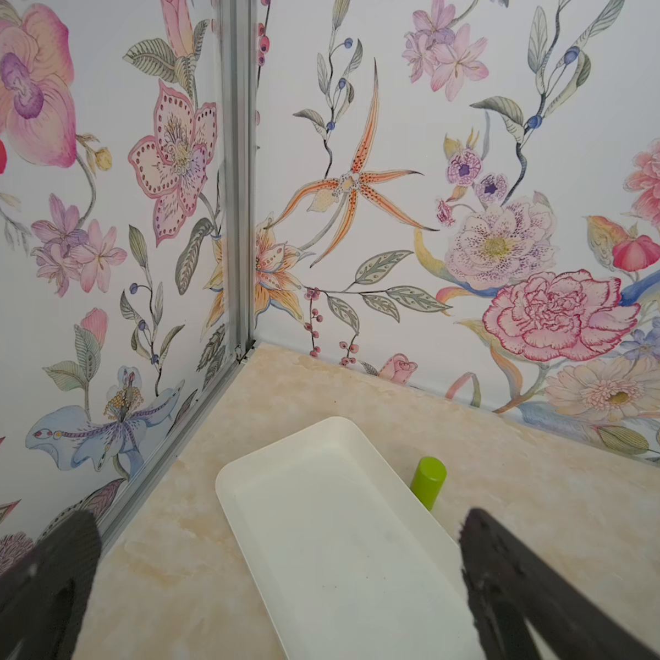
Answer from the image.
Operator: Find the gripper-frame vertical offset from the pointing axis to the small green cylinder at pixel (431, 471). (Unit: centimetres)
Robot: Down by 22.9 centimetres
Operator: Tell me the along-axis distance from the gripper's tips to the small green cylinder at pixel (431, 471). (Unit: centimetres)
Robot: Approximately 22.8 centimetres
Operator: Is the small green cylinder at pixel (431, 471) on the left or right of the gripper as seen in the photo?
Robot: Right
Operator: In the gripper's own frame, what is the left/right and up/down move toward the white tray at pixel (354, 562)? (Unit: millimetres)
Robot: Right by 74 millimetres and down by 288 millimetres
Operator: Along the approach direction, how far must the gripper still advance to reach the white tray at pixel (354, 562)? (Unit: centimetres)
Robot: Approximately 17.1 centimetres
